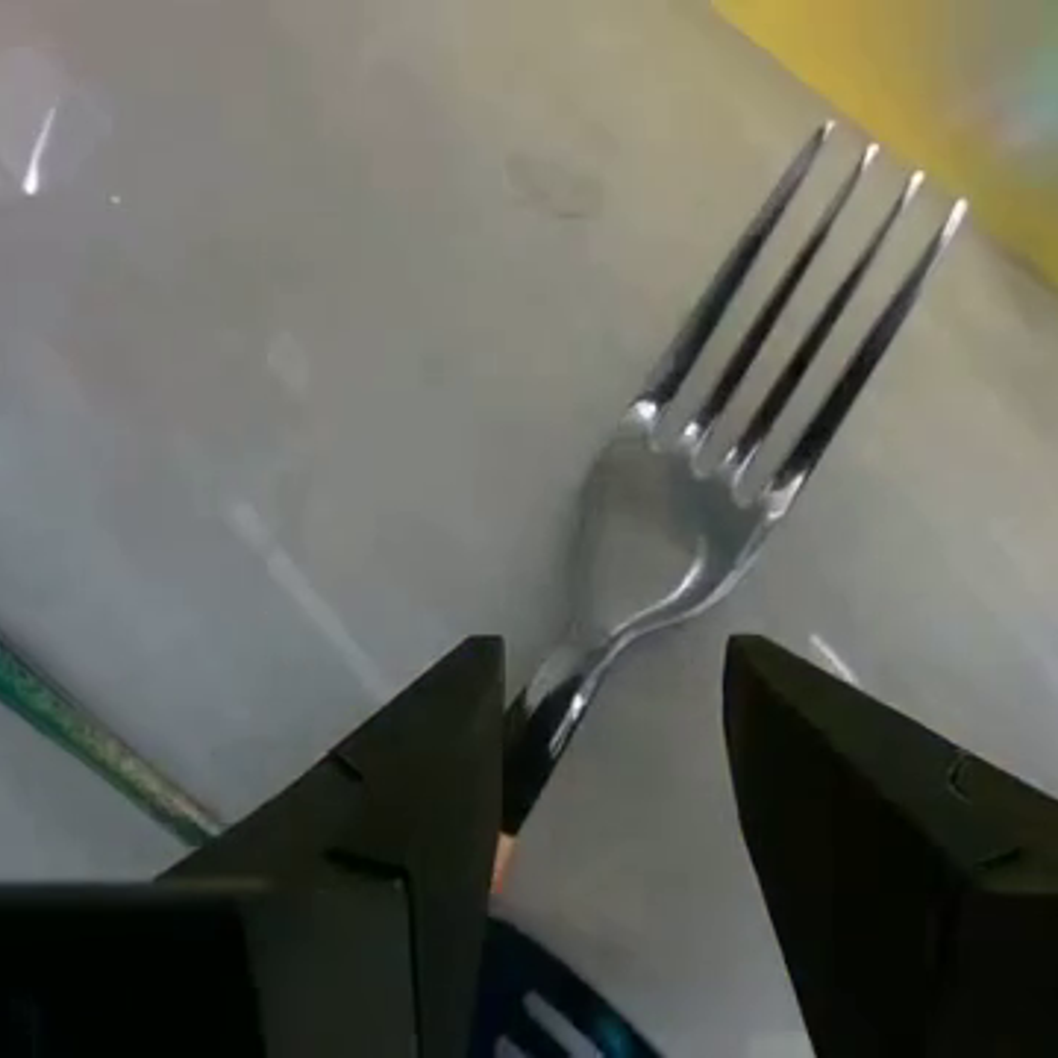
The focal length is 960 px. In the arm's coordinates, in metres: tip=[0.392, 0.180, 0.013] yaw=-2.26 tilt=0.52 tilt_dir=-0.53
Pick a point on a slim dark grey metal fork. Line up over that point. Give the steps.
Slim dark grey metal fork: pixel (683, 512)
Spot straight below the gripper: (645, 692)
Offset right in the image ≈ 0.005 m
Offset up in the image ≈ 0.022 m
Image right, in the arm's axes = (cos(yaw), sin(yaw)) = (cos(-2.26), sin(-2.26)) = (-0.636, -0.772)
Image up, in the arm's axes = (-sin(yaw), cos(yaw)) = (0.772, -0.636)
Move = offset right × image right + offset up × image up = 0.005 × (-0.636, -0.772) + 0.022 × (0.772, -0.636) = (0.014, -0.018) m
New position = tip + move = (0.392, 0.180) + (0.014, -0.018) = (0.406, 0.162) m
Distance to move = √(0.014² + (-0.018)²) = 0.023 m
Lined up before moving (within 0.02 m)? 0.023 ≥ 0.02, so no
